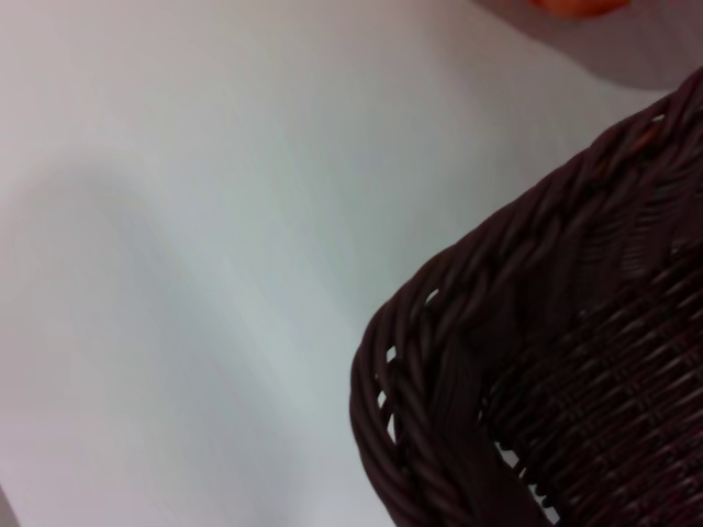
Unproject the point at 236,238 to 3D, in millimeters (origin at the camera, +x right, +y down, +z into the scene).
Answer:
(-49, -11, 268)

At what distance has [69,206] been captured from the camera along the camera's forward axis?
278 millimetres

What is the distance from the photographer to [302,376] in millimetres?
258

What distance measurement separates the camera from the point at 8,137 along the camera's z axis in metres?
0.285

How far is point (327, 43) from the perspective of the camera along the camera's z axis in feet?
0.894

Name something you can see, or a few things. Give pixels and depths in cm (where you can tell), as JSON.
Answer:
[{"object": "pale bench", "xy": [188, 243], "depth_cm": 27.0}, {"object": "brown basket", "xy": [527, 374]}]

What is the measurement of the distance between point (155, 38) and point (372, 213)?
120mm

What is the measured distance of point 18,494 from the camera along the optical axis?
0.872ft

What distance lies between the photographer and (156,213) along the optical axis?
0.896 feet

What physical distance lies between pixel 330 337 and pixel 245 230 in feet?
0.182

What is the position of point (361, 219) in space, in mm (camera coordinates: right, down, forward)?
(1, -18, 262)

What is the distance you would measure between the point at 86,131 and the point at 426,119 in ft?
0.466

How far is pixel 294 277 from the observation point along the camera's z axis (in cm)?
26.3

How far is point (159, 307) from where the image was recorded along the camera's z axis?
26.8 cm

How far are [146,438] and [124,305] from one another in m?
0.053
